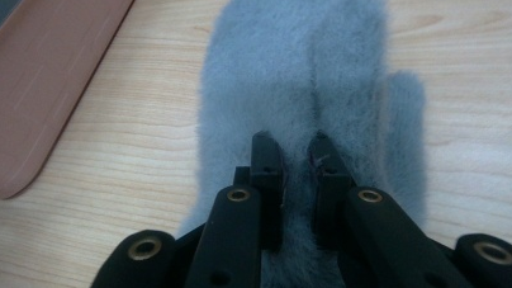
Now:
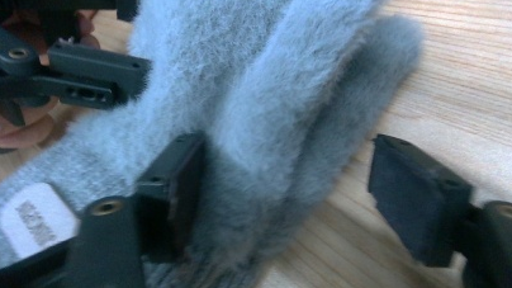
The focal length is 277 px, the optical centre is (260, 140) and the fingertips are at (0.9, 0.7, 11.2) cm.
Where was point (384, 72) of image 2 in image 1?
[408, 114]
